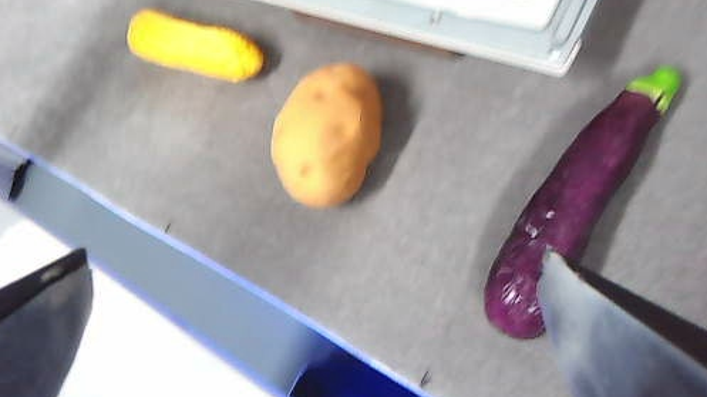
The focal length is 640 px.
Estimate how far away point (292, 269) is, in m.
0.416
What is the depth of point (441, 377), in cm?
35.0
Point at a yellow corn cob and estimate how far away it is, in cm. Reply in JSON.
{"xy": [167, 40], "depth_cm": 49.9}
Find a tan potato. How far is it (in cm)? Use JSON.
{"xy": [330, 115], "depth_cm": 37.9}
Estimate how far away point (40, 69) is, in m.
0.616
